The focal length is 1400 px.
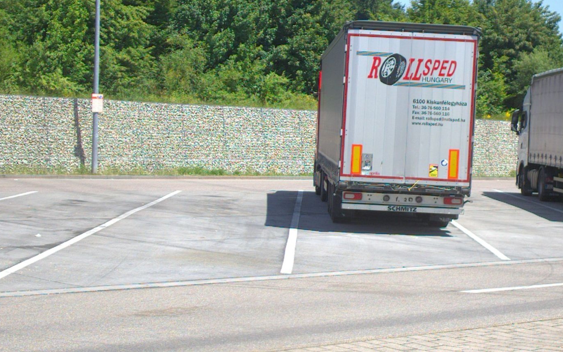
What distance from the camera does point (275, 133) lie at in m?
54.6

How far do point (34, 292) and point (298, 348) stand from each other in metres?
5.99

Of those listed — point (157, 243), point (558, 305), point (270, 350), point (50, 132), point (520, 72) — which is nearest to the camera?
point (270, 350)

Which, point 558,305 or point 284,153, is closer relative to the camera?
point 558,305

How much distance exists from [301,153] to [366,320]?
139ft

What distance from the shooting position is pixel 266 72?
57.7 m

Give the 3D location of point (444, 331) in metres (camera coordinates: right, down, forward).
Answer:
(1.44, 1.36, 12.30)

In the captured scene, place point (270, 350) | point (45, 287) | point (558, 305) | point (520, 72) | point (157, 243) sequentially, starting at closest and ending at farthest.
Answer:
point (270, 350), point (558, 305), point (45, 287), point (157, 243), point (520, 72)

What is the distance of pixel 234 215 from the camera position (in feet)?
98.1

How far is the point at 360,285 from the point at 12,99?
3123cm

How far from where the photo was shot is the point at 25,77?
4898 cm

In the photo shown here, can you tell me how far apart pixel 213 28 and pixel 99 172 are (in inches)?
464

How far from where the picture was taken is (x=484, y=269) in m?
20.3

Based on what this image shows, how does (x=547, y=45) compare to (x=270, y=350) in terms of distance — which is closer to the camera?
(x=270, y=350)

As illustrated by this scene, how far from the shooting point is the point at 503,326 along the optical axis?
38.0 ft

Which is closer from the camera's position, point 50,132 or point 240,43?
point 50,132

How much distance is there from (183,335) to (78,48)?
40587mm

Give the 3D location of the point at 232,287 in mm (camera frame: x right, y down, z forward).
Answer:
(-587, 1336, 16982)

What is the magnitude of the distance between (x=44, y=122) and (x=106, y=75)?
512cm

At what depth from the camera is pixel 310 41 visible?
192 ft

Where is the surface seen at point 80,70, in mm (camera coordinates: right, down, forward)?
(-7432, -3889, 52147)

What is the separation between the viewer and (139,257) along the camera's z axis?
20.4 meters

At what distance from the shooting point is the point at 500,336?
11.2m
